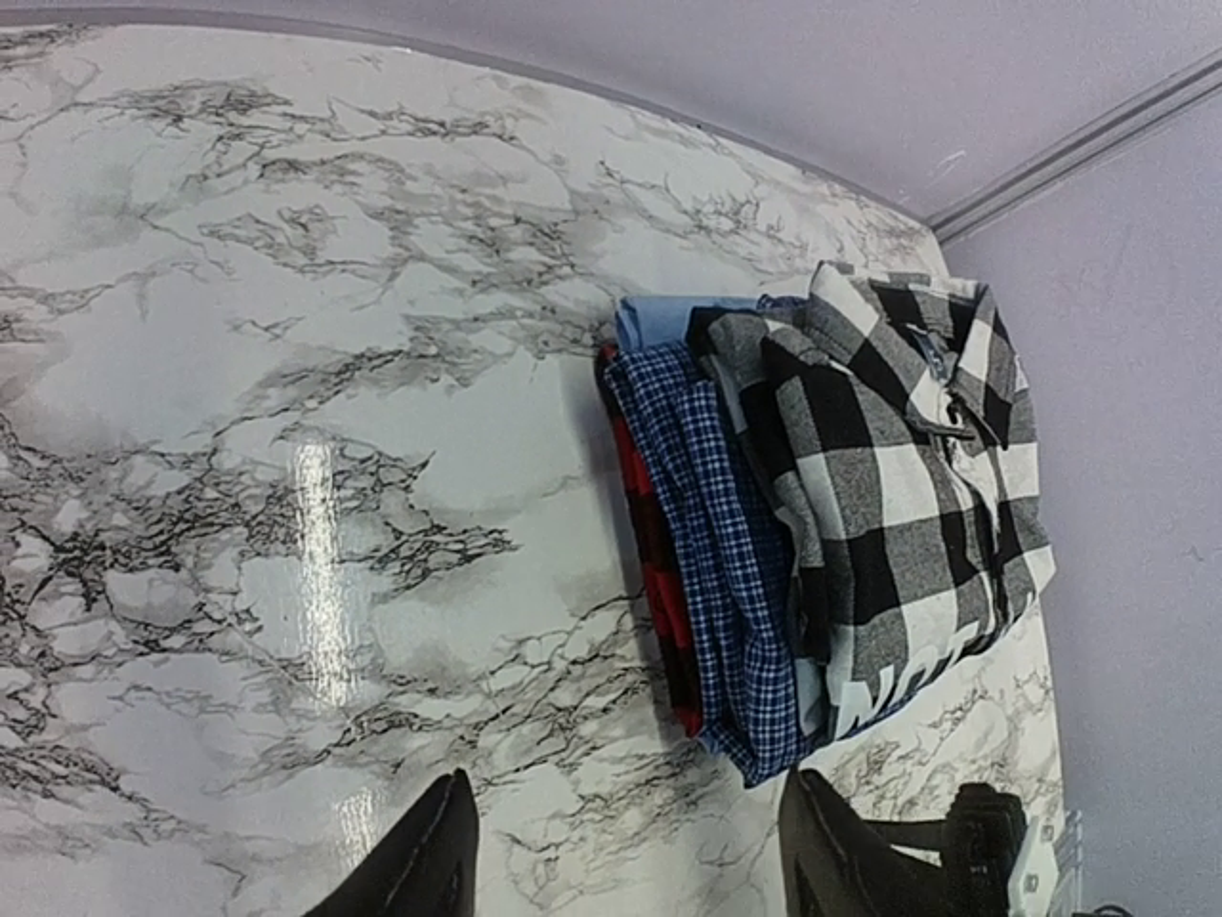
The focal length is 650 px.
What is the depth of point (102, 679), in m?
0.185
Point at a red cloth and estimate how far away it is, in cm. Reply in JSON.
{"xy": [659, 554], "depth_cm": 31.1}
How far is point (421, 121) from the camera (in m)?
0.333
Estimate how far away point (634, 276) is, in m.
0.385
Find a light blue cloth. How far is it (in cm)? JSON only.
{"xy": [659, 321], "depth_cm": 33.4}
